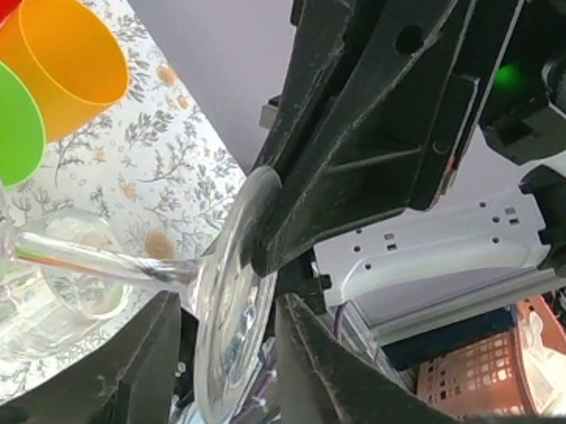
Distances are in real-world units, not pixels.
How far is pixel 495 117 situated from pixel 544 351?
768mm

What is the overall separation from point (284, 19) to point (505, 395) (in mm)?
595

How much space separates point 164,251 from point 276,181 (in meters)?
0.468

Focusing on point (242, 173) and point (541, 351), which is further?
point (541, 351)

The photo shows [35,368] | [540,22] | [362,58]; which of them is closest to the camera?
[362,58]

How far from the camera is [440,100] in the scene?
0.206 metres

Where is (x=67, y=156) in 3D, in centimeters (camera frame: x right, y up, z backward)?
(-20.5, 5.3, -56.4)

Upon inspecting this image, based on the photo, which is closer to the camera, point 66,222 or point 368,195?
point 368,195

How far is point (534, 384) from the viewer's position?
91.7cm

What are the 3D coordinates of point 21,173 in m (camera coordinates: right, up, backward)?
(-0.135, 0.020, -0.303)

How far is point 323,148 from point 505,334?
2.770ft

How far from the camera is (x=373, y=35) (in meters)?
0.185

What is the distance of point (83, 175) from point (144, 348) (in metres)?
0.502

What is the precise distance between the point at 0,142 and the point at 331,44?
221 mm

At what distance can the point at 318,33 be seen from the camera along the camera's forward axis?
0.612 ft

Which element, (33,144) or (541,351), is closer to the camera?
(33,144)

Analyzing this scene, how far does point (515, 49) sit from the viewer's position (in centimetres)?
30.1

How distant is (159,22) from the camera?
0.825m

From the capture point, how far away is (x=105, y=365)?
9.3cm

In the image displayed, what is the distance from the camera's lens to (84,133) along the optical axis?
23.45 inches

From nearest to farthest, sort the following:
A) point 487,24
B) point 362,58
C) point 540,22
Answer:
point 362,58 → point 487,24 → point 540,22

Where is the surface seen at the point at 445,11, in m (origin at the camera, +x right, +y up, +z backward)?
(0.046, 0.058, -0.179)

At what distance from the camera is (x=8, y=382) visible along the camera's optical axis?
41.8cm
